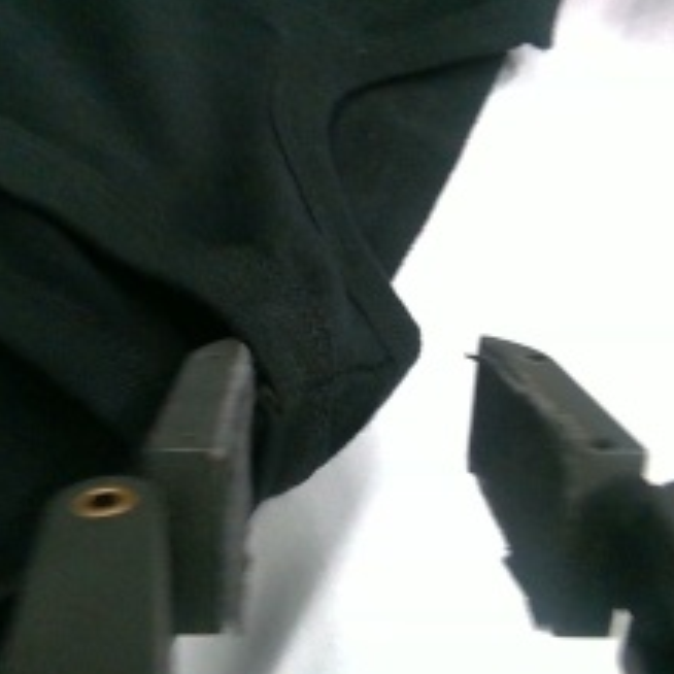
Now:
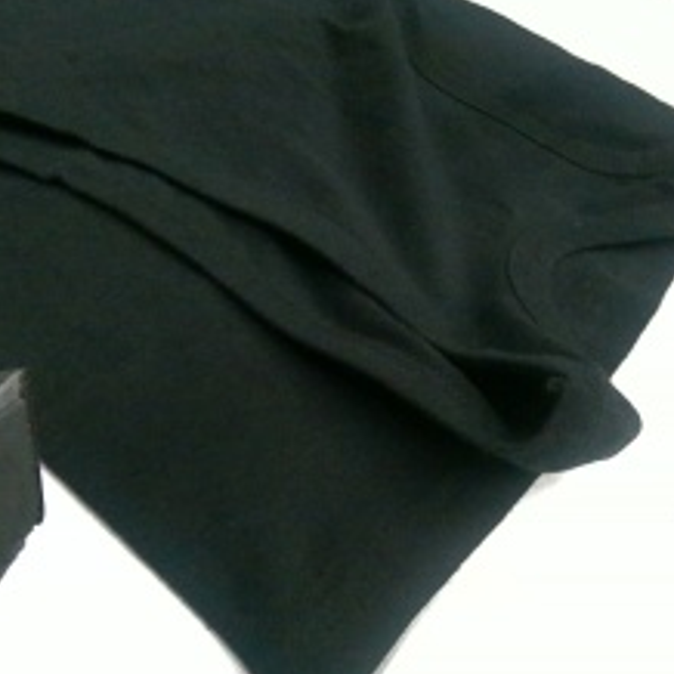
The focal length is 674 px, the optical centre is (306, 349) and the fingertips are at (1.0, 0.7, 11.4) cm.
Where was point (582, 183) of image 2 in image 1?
out of view
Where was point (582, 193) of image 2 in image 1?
[368, 5]
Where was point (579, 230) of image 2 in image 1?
[364, 58]
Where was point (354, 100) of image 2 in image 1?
out of view
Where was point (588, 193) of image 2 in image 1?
[376, 5]
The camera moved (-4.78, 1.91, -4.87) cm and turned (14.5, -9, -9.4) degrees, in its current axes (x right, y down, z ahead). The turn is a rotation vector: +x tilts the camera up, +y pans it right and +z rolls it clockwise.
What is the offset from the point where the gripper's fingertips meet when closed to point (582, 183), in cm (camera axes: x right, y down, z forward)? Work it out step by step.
Same point in image 1: out of view, so can't triangulate
Depth by eye ~ 29.2 cm
Right of the camera = (x - centre x) * depth / focal length = (582 - 306) * 29.2 / 674 = 12.0 cm
Down from the camera = (y - centre y) * depth / focal length = (183 - 349) * 29.2 / 674 = -7.2 cm
From the fingertips = (right, down, depth) - fingertips = (12.0, -7.2, 29.2) - (1.0, 0.7, 11.4) = (11.0, -7.9, 17.8) cm
Is that point where the fingertips would close? no
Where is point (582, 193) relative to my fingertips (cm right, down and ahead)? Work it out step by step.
Same point in image 1: (368, 5)
Lens distortion: small
Without the rotation = (368, 5) rotated by (-14.5, 9, 9.4) degrees = (506, 213)
Shift in x = 506 - 582 = -76 px
Pixels from centre = 506 - 306 = 200 px
Depth = (focal length * move right - pixels from centre * move ahead) / shift = (674 * (-4.78) - 200 * (-4.87)) / (-76) = (-3221.72 - (-974)) / (-76) = -2247.72 / (-76) = 29.6 cm
Right of the camera = (x - centre x) * depth / focal length = (582 - 306) * 29.6 / 674 = 12.1 cm
Down from the camera = (y - centre y) * depth / focal length = (193 - 349) * 29.6 / 674 = -6.9 cm
From the fingertips = (right, down, depth) - fingertips = (12.1, -6.9, 29.6) - (1.0, 0.7, 11.4) = (11.1, -7.6, 18.2) cm
Is that point where the fingertips would close? no
